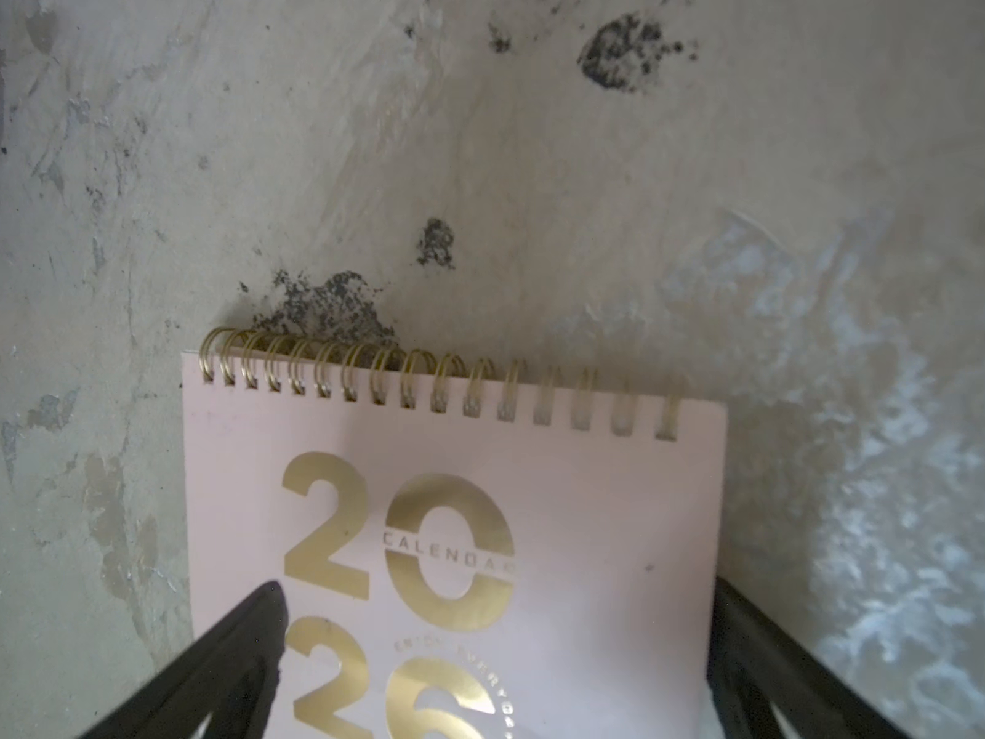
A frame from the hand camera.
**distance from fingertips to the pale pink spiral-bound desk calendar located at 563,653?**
1.9cm from the fingertips.

